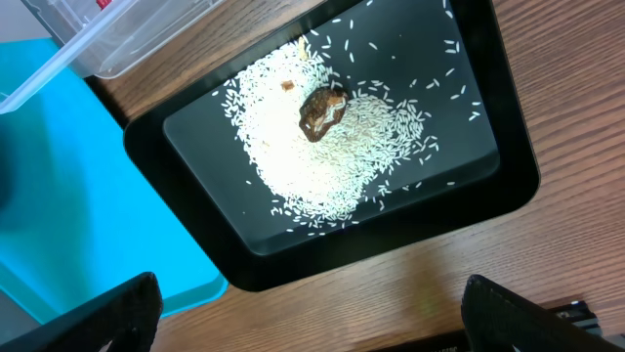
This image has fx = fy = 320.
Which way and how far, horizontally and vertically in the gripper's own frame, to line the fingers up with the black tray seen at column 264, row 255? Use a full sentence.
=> It's 0.048 m to the left and 0.141 m down in the gripper's frame.
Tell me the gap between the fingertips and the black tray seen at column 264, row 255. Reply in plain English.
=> Distance from the fingertips to the black tray seen at column 264, row 255: 0.242 m.
